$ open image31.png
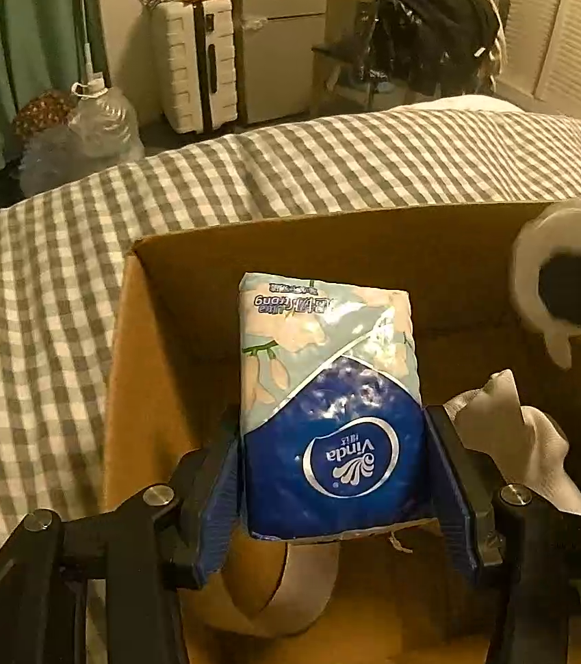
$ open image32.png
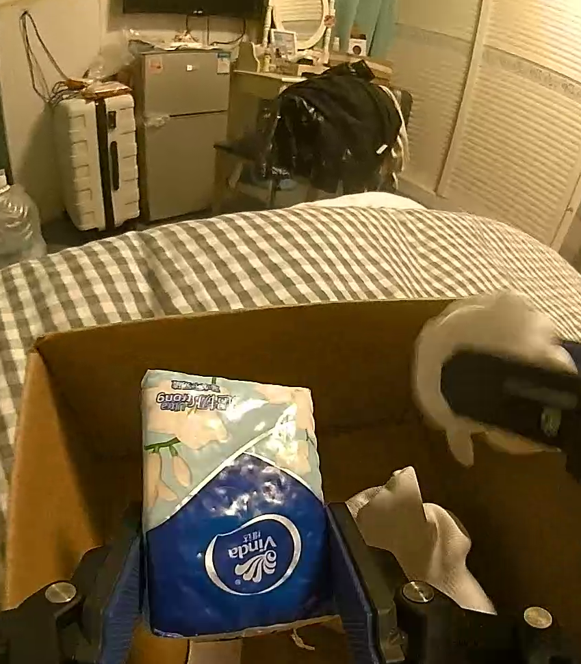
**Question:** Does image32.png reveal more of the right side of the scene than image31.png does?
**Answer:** yes

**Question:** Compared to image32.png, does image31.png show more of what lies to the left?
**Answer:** yes

